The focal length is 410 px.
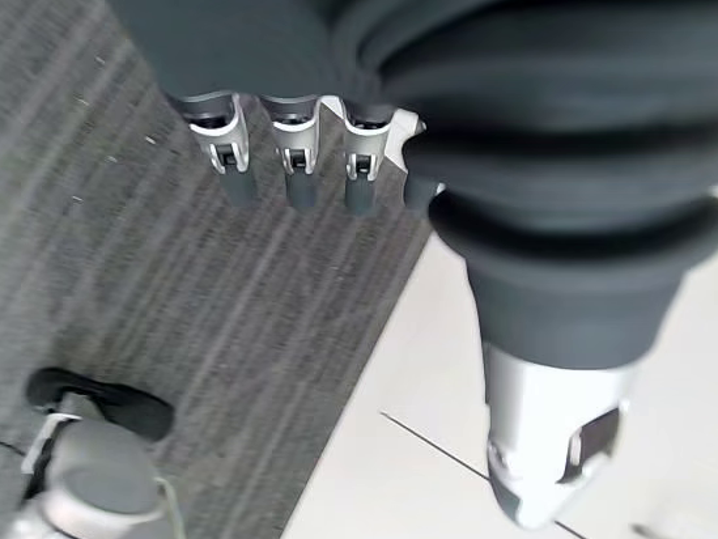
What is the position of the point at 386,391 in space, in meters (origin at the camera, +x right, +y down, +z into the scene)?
(0.045, 0.209, 0.674)

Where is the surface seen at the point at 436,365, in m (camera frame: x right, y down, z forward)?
(0.118, 0.149, 0.612)

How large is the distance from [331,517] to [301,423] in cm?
15.9

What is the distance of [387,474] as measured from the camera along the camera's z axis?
1.874 ft

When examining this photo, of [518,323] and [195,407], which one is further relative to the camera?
[195,407]

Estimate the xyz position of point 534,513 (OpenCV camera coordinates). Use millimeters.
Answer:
(31, 44, 69)

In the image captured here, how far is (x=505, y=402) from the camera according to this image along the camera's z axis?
0.198 feet

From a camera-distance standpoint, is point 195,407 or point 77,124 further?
point 195,407

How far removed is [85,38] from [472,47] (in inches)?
27.49

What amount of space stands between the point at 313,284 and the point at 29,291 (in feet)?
1.29

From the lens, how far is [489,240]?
0.168 feet

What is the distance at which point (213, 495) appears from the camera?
636mm

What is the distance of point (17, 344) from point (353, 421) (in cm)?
50.2

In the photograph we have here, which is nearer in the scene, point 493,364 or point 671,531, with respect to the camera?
point 493,364

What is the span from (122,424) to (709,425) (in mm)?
675

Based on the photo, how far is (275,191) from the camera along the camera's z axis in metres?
0.68

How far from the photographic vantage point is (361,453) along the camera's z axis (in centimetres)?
64.2

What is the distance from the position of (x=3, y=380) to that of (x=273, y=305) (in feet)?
1.20

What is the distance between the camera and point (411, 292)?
0.78m

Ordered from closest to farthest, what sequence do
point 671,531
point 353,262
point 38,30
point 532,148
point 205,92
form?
point 532,148 → point 205,92 → point 671,531 → point 38,30 → point 353,262

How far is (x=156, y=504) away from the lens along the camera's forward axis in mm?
315

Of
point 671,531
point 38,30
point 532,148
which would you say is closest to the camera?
point 532,148

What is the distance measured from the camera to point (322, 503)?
25.57 inches
